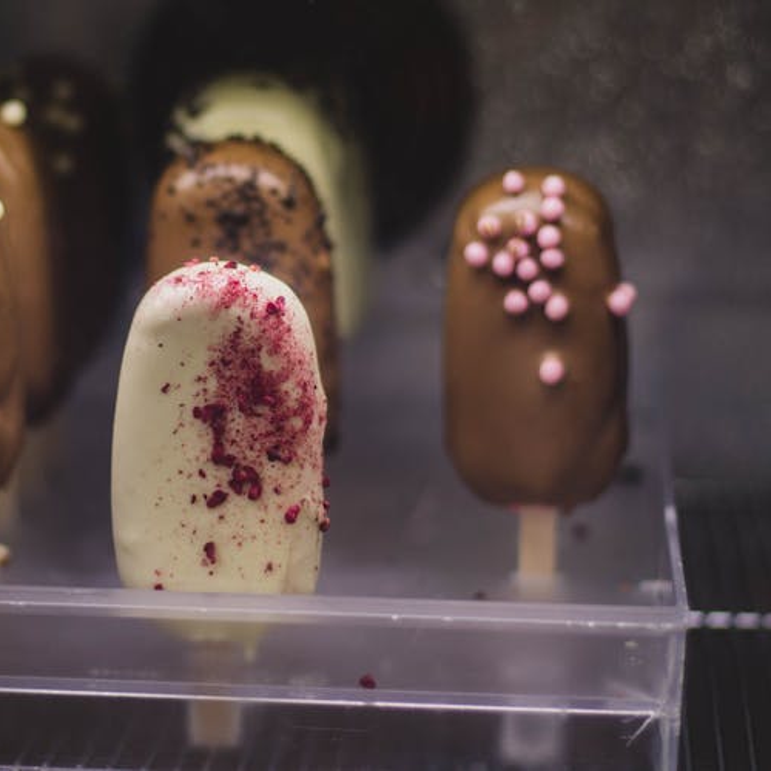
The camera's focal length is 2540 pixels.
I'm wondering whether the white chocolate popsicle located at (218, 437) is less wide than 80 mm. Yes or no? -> yes
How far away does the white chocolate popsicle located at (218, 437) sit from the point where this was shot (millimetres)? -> Somewhere near 584 mm.
